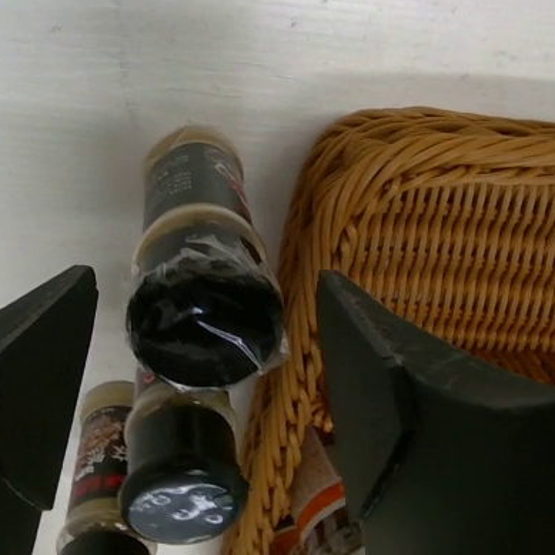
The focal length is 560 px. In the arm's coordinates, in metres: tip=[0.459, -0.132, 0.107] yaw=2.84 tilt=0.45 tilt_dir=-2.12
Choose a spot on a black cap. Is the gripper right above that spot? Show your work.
Black cap: at (184, 490)
Where the gripper would land: (203, 280)
Error right in the picture ≈ -0.007 m
Error up in the picture ≈ -0.067 m
Picture right, in the arm's axes = (cos(yaw), sin(yaw)) = (cos(2.84), sin(2.84)) = (-0.955, 0.297)
Picture up, in the arm's axes = (-sin(yaw), cos(yaw)) = (-0.297, -0.955)
Move = error right × picture right + error up × picture up = -0.007 × (-0.955, 0.297) + (-0.067) × (-0.297, -0.955) = (0.027, 0.062) m
Target = tip + move = (0.459, -0.132) + (0.027, 0.062) = (0.486, -0.070) m
Distance to move = √(0.027² + 0.062²) = 0.068 m
Lined up (within 0.02 m)? 0.068 ≥ 0.02, so no
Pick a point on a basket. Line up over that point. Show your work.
Basket: at (530, 241)
Where the gripper would land: (203, 280)
Error right in the picture ≈ 0.156 m
Error up in the picture ≈ -0.040 m (measured in the arm's xy plane; from this camera angle, the point appears above the landing spot)
Picture right, in the arm's axes = (cos(yaw), sin(yaw)) = (cos(2.84), sin(2.84)) = (-0.955, 0.297)
Picture up, in the arm's axes = (-sin(yaw), cos(yaw)) = (-0.297, -0.955)
Move = error right × picture right + error up × picture up = 0.156 × (-0.955, 0.297) + (-0.040) × (-0.297, -0.955) = (-0.137, 0.085) m
Target = tip + move = (0.459, -0.132) + (-0.137, 0.085) = (0.322, -0.047) m
Distance to move = √((-0.137)² + 0.085²) = 0.161 m
Lined up before the move (within 0.02 m)? 0.161 ≥ 0.02, so no
